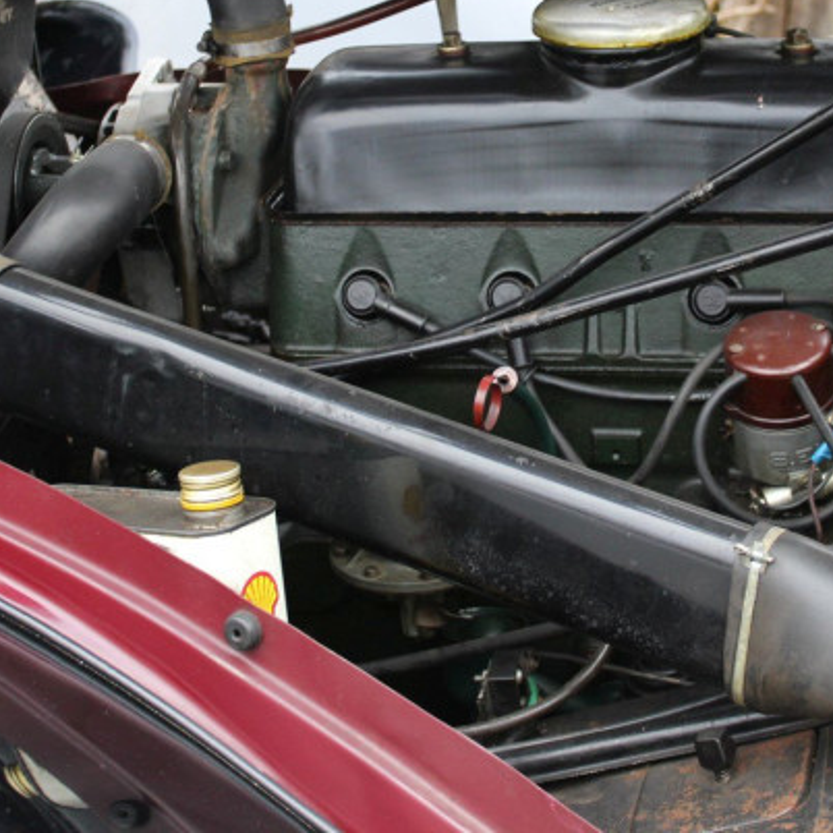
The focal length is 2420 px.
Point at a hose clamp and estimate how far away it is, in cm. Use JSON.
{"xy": [749, 604], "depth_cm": 134.9}
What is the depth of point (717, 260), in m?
1.561
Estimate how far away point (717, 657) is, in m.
1.364
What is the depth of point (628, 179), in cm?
164.2
